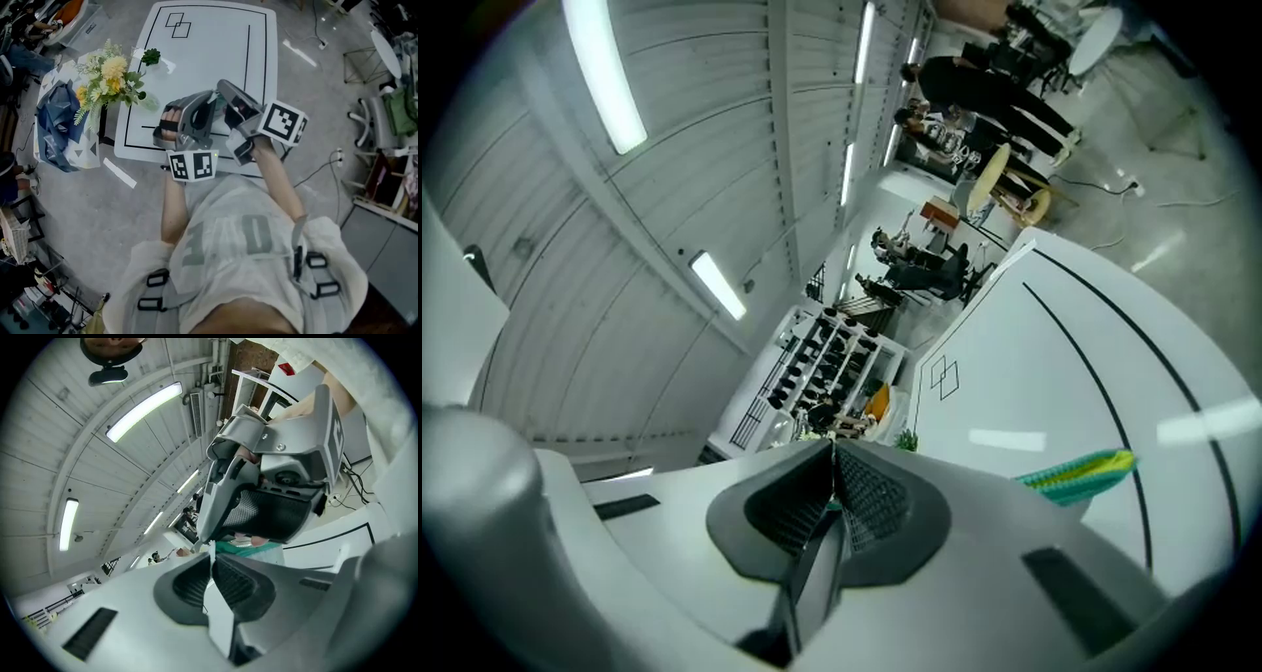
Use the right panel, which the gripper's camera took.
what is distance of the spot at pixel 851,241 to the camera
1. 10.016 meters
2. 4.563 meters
2.
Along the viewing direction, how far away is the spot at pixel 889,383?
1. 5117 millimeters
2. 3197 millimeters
2.
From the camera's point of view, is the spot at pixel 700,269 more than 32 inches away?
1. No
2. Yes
2.
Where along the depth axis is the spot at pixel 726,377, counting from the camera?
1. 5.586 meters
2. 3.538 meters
2.
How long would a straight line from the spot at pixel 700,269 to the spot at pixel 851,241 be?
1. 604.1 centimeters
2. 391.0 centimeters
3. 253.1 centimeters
2.
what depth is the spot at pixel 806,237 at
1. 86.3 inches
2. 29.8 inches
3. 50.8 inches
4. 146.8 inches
4.
